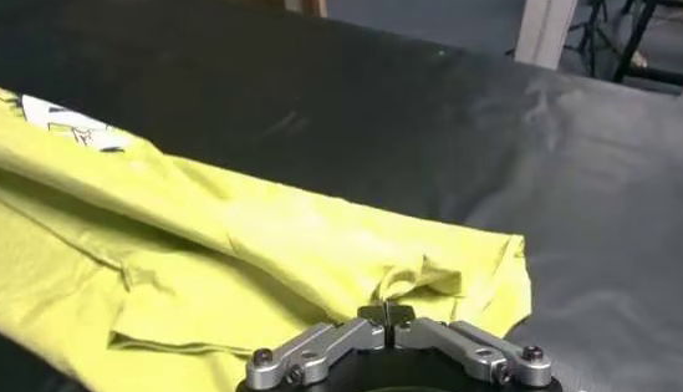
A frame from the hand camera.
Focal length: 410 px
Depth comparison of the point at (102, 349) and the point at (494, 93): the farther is the point at (494, 93).
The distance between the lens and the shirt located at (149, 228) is 12.3 inches.
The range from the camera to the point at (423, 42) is 21.2 inches.
